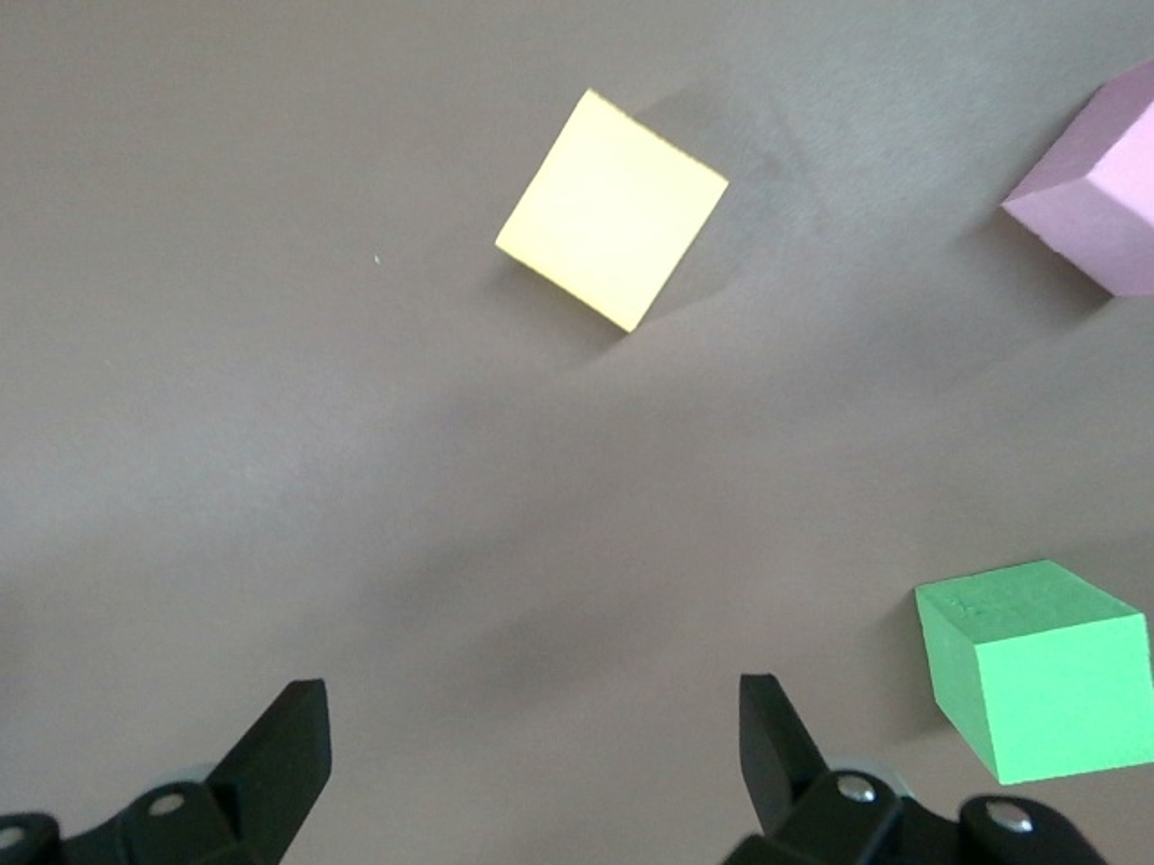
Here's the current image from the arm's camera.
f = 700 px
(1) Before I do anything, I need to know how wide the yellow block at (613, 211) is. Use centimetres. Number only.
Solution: 6.0
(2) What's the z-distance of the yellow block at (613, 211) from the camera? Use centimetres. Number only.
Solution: 24.9
